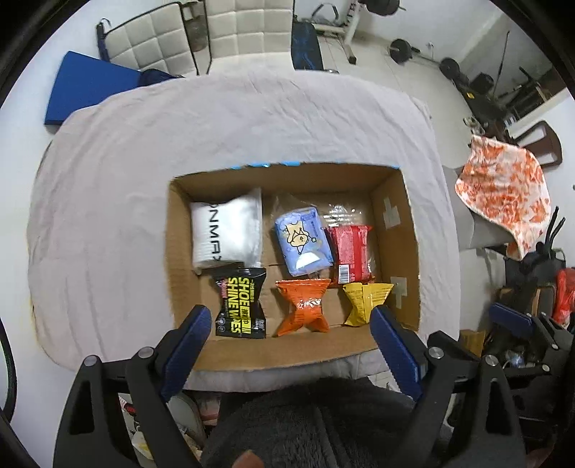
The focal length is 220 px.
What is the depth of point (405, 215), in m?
0.304
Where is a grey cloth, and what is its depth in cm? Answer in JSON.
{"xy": [251, 118], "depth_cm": 40.7}
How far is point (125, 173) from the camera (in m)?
0.364
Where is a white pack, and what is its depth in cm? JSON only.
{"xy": [226, 230], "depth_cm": 30.7}
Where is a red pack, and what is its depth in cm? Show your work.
Position in the image: (350, 252)
Opposite edges: (347, 225), (352, 282)
Size in pixels = sqrt((352 - 347)**2 + (282 - 225)**2) = 57 px
Physical size ~ 9.6 cm
Distance from the camera = focal length * physical size / size in pixels = 220 * 9.6 / 57 = 37.1 cm
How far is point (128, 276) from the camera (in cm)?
33.9
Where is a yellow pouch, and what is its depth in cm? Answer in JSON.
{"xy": [363, 302], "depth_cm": 32.9}
